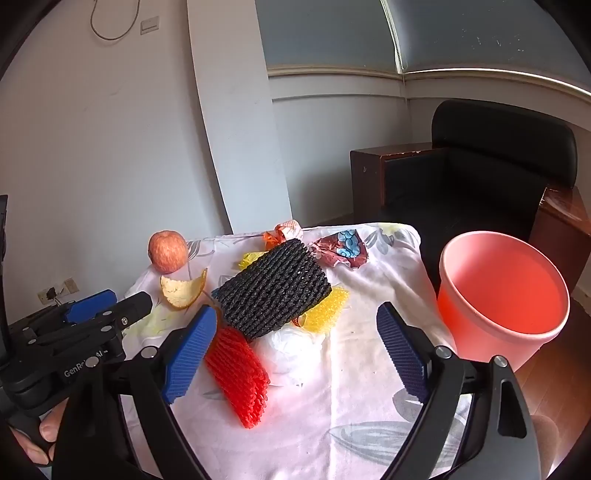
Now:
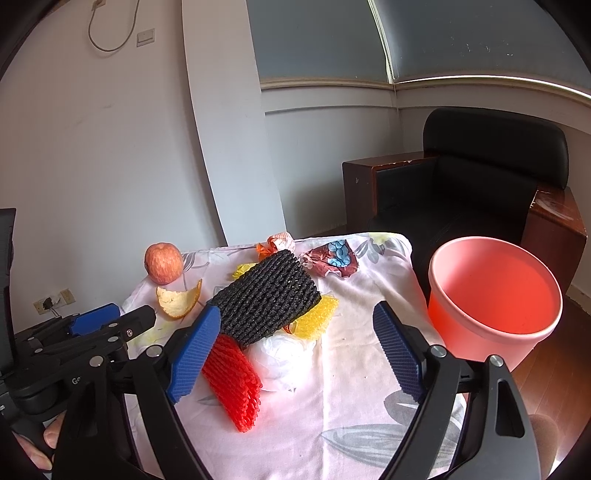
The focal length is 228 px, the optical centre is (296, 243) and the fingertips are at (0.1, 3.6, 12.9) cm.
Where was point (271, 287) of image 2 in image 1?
[280, 279]
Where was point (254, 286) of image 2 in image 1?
[263, 277]
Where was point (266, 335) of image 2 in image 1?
[274, 328]
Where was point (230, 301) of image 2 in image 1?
[237, 292]
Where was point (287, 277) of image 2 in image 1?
[297, 268]
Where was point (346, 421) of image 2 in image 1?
[354, 418]
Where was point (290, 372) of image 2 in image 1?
[298, 368]
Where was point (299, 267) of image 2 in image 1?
[310, 258]
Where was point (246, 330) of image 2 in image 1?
[254, 323]
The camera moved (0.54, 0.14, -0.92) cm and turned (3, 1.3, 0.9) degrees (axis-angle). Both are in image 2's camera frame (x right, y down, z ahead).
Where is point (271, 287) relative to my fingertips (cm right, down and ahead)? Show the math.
In image 1: (280, 279)
Lens distortion: small
Corrected for the turn = (280, 279) rotated by (-3, -1.3, -0.9) degrees = (275, 292)
Parallax in y = 292 - 287 = 5 px, too small to triangulate
Estimated depth ≈ 21.2 cm
Right of the camera = (x - centre x) * depth / focal length = (271 - 296) * 21.2 / 228 = -2.3 cm
Down from the camera = (y - centre y) * depth / focal length = (287 - 243) * 21.2 / 228 = 4.1 cm
From the fingertips = (right, down, depth) - fingertips = (-2.3, 4.1, 21.2) - (0.1, 3.6, 12.9) = (-2.4, 0.5, 8.3) cm
Between the fingers? no
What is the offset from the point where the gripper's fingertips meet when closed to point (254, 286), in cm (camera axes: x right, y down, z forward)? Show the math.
In image 1: (263, 277)
Lens distortion: small
Corrected for the turn = (263, 277) rotated by (-3, -1.3, -0.9) degrees = (258, 290)
Parallax in x = 258 - 254 = 4 px, too small to triangulate
Estimated depth ≈ 21.3 cm
Right of the camera = (x - centre x) * depth / focal length = (254 - 296) * 21.3 / 228 = -3.9 cm
Down from the camera = (y - centre y) * depth / focal length = (286 - 243) * 21.3 / 228 = 4.0 cm
From the fingertips = (right, down, depth) - fingertips = (-3.9, 4.0, 21.3) - (0.1, 3.6, 12.9) = (-4.0, 0.4, 8.4) cm
Between the fingers? no
